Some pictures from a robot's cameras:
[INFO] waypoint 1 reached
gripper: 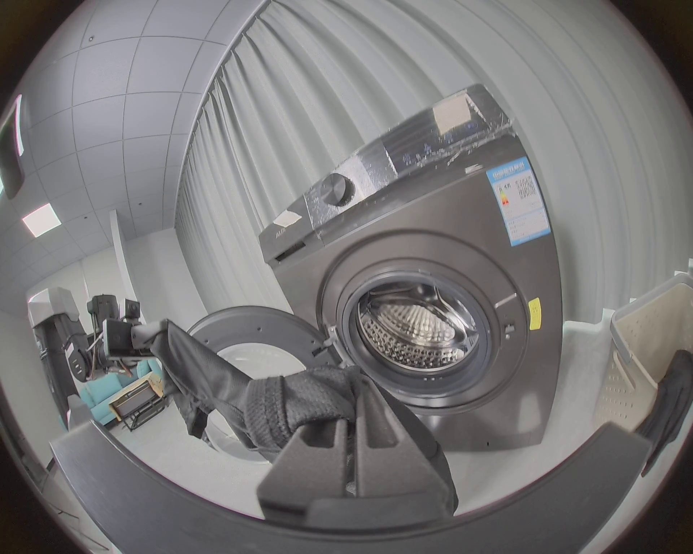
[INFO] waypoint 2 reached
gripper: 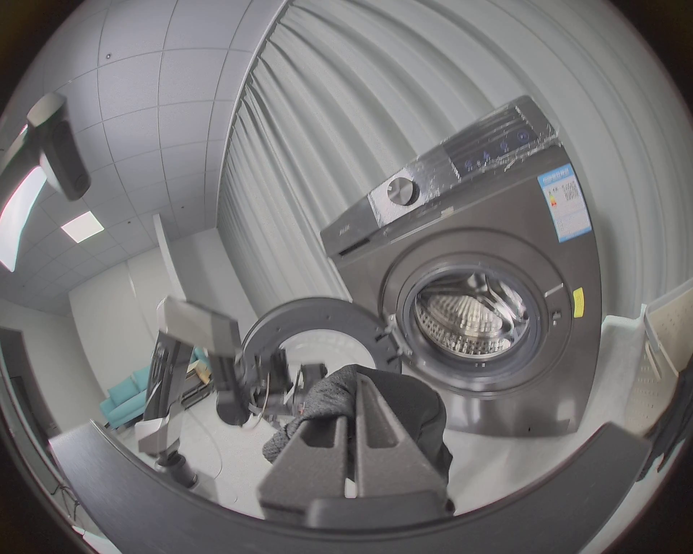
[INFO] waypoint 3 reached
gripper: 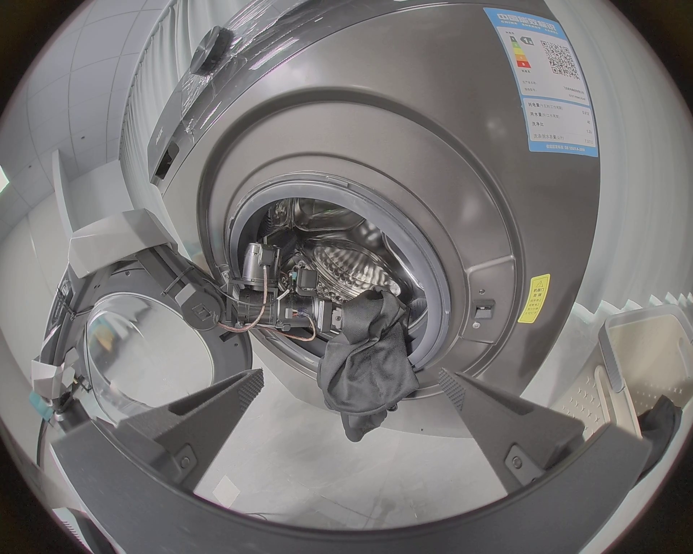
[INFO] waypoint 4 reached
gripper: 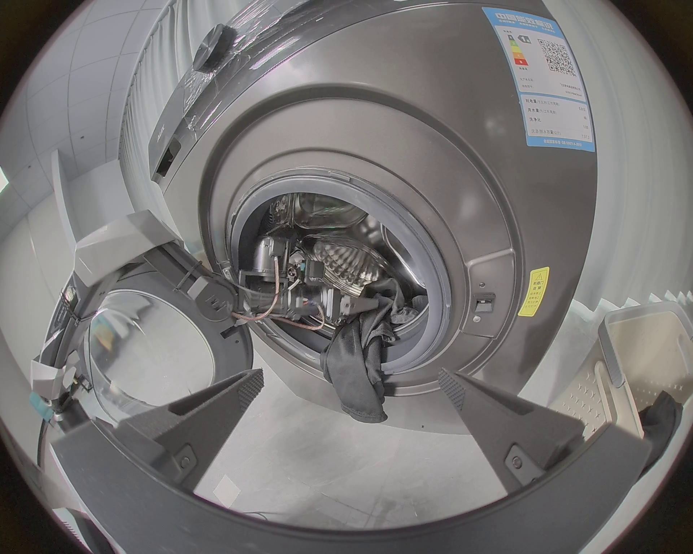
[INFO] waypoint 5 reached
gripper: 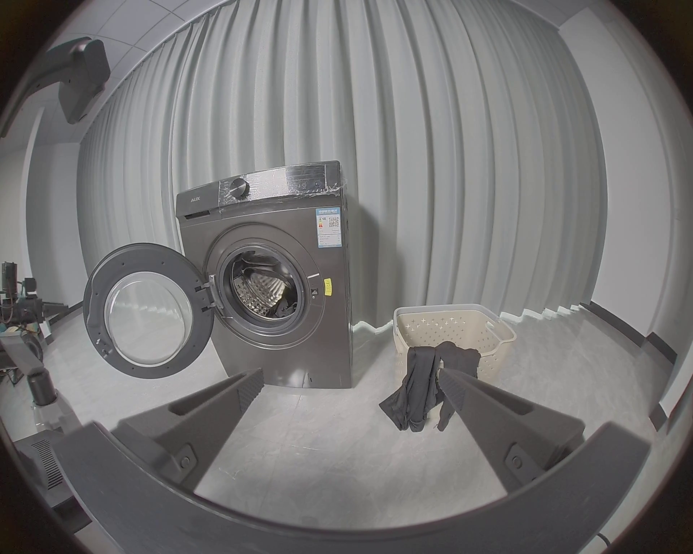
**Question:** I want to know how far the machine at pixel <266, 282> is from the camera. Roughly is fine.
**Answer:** 89 cm

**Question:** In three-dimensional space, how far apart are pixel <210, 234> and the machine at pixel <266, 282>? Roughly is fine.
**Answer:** 41 cm

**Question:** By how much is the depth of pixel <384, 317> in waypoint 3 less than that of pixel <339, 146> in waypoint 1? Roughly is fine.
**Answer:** 51 cm

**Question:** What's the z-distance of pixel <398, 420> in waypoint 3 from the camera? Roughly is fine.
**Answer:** 36 cm

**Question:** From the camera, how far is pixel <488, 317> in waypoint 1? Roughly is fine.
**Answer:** 27 cm

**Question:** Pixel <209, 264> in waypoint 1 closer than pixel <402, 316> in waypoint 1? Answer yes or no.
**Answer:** no

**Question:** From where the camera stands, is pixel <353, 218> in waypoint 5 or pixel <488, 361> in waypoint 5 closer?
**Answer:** pixel <488, 361> in waypoint 5

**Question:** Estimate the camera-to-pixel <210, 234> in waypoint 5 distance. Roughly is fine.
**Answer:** 52 cm

